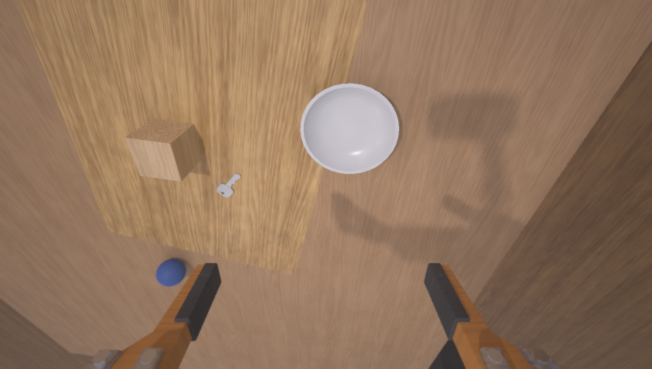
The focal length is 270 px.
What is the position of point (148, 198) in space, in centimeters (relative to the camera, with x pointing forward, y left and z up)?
(36.8, 24.2, -1.9)

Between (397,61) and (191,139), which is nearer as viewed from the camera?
(397,61)

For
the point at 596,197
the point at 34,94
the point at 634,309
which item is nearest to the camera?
the point at 34,94

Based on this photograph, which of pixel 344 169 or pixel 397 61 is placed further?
pixel 344 169

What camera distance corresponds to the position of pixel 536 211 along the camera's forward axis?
44.71 inches

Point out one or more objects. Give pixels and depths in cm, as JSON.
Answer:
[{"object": "key", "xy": [227, 186], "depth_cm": 33.5}, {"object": "ball", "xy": [171, 272], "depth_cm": 41.6}, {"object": "cube", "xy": [164, 149], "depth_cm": 26.0}, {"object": "bowl", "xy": [349, 128], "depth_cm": 27.0}]

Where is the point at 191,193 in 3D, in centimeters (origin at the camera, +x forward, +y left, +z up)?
(35.3, 17.6, -1.2)

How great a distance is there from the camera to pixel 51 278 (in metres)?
0.537

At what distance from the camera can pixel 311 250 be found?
1.298 ft

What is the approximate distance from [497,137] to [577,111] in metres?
0.064

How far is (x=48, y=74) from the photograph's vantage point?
27.5cm

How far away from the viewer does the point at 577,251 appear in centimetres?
124.4

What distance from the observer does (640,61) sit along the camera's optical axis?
2.555 feet

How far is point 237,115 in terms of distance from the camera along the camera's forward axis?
11.00 inches

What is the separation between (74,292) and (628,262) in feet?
6.702

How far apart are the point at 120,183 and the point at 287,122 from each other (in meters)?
0.253

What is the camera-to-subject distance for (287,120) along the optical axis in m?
0.276

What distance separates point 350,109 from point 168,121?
7.69 inches
